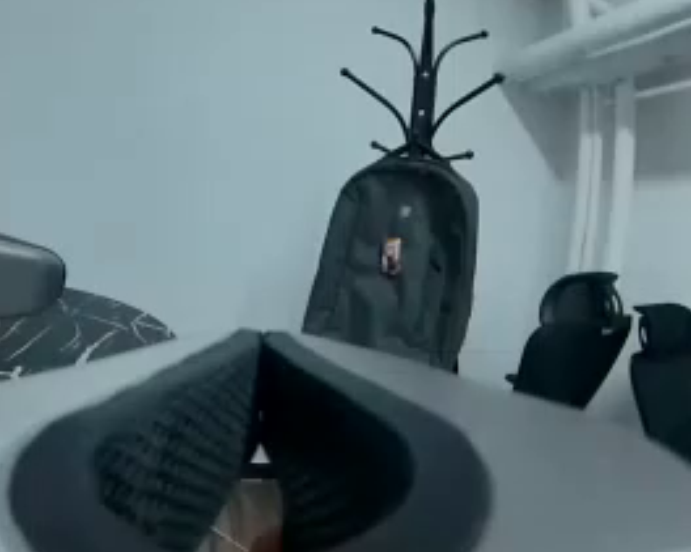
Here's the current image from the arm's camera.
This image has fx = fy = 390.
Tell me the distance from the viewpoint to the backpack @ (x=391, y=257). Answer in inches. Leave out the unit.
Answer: 32.3
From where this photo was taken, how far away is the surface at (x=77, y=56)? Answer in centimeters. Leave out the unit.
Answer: 106.7
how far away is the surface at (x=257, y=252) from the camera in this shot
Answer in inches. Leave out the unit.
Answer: 59.4
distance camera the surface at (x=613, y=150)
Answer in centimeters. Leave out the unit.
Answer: 166.4
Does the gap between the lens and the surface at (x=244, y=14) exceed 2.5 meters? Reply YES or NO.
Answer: NO
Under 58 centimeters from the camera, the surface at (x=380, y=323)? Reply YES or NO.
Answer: NO
